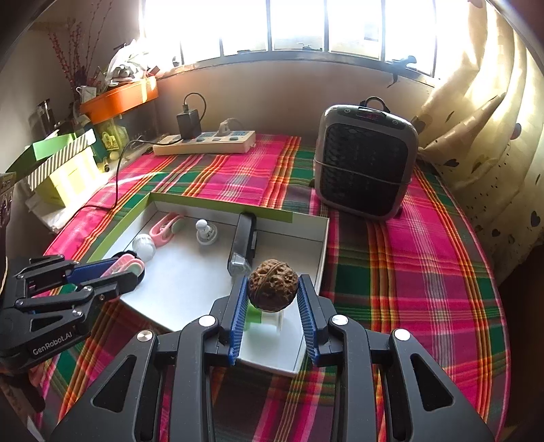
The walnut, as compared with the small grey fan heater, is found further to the left in the image.
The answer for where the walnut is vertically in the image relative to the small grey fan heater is down.
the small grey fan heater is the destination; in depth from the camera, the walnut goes farther
